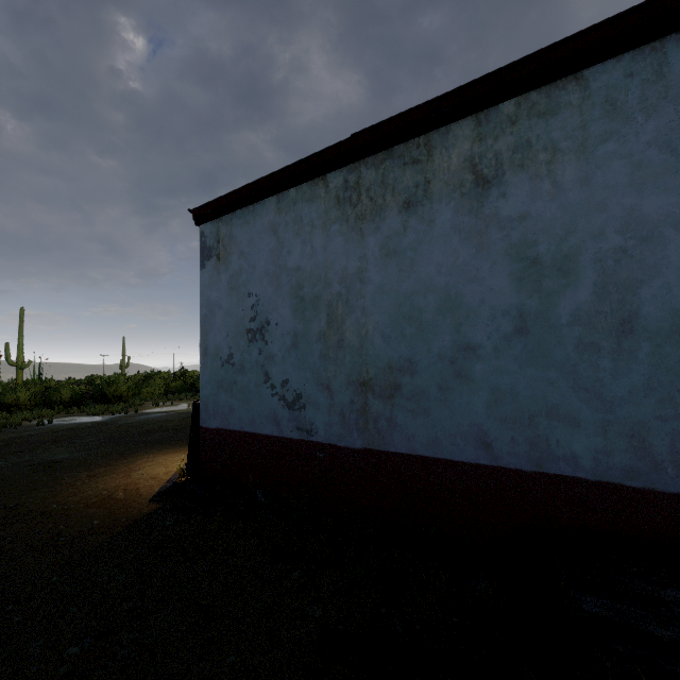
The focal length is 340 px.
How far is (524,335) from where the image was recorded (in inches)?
111

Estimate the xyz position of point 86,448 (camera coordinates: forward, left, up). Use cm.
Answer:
(868, 647, -278)

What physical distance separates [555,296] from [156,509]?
16.4ft

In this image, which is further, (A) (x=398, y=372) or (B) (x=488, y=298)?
(A) (x=398, y=372)

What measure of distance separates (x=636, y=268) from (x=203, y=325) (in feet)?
16.9

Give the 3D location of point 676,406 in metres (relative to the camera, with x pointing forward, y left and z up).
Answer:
(2.31, -2.28, -0.45)

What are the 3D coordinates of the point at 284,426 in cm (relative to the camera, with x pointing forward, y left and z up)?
(428, 70, -109)

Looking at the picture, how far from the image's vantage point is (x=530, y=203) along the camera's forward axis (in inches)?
112

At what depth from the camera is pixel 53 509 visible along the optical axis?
174 inches

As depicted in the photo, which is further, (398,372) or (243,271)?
(243,271)

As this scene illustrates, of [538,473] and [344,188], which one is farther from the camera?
[344,188]

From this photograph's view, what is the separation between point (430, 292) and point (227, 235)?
3.29 m

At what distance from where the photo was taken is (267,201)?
461 cm

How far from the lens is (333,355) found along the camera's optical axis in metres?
3.91

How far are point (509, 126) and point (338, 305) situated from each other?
2287 mm

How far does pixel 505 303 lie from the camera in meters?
2.92

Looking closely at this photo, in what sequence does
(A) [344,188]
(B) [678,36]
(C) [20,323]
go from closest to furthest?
(B) [678,36] < (A) [344,188] < (C) [20,323]

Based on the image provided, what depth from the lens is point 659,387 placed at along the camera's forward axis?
2357 mm

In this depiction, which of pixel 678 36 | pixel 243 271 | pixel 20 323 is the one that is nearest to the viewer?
pixel 678 36

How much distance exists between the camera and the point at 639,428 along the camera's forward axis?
2.41 m

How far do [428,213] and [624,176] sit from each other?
148 cm

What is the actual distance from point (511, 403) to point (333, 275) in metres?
2.27

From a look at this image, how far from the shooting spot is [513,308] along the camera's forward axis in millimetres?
2883
